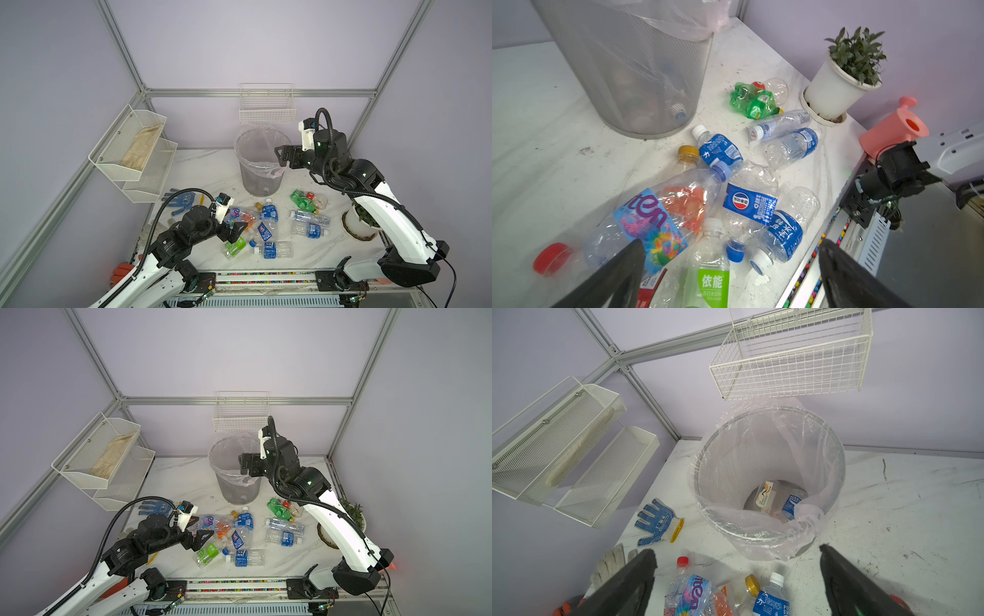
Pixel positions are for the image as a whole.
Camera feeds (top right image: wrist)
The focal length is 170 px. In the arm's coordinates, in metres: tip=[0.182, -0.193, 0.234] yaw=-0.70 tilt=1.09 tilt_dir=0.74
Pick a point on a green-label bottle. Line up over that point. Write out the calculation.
Green-label bottle: at (711, 279)
Where the gripper would land: (699, 268)
Gap right in the picture: about 0.017 m
Gap up in the picture: about -0.012 m
Picture right, in the arm's axes = (cos(yaw), sin(yaw)) = (cos(-0.70), sin(-0.70)) = (0.765, -0.644)
Picture up, in the arm's axes = (-sin(yaw), cos(yaw)) = (0.644, 0.765)
Move = gap right * picture right + gap up * picture up = 0.017 * (0.765, -0.644) + (-0.012) * (0.644, 0.765) = (0.005, -0.020) m
Target = tip + move = (0.182, -0.193) + (0.005, -0.020) = (0.187, -0.213) m
Distance to move = sqrt(0.005^2 + (-0.020)^2) = 0.021 m
Lined up before moving (within 0.02 m)? 0.021 >= 0.02, so no
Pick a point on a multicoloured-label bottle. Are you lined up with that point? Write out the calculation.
Multicoloured-label bottle: at (648, 221)
Where the gripper would land: (699, 268)
Gap right in the picture: about -0.068 m
Gap up in the picture: about 0.042 m
Picture right, in the arm's axes = (cos(yaw), sin(yaw)) = (cos(-0.70), sin(-0.70)) = (0.765, -0.644)
Picture up, in the arm's axes = (-sin(yaw), cos(yaw)) = (0.644, 0.765)
Move = gap right * picture right + gap up * picture up = -0.068 * (0.765, -0.644) + 0.042 * (0.644, 0.765) = (-0.025, 0.076) m
Target = tip + move = (0.182, -0.193) + (-0.025, 0.076) = (0.157, -0.117) m
Distance to move = sqrt((-0.025)^2 + 0.076^2) = 0.080 m
Lined up (within 0.02 m)? 0.080 >= 0.02, so no
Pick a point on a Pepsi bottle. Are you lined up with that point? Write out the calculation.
Pepsi bottle: at (749, 204)
Where the gripper would land: (699, 268)
Gap right in the picture: about 0.071 m
Gap up in the picture: about 0.083 m
Picture right, in the arm's axes = (cos(yaw), sin(yaw)) = (cos(-0.70), sin(-0.70)) = (0.765, -0.644)
Picture up, in the arm's axes = (-sin(yaw), cos(yaw)) = (0.644, 0.765)
Move = gap right * picture right + gap up * picture up = 0.071 * (0.765, -0.644) + 0.083 * (0.644, 0.765) = (0.108, 0.018) m
Target = tip + move = (0.182, -0.193) + (0.108, 0.018) = (0.290, -0.175) m
Distance to move = sqrt(0.108^2 + 0.018^2) = 0.109 m
Lined up (within 0.02 m)? 0.109 >= 0.02, so no
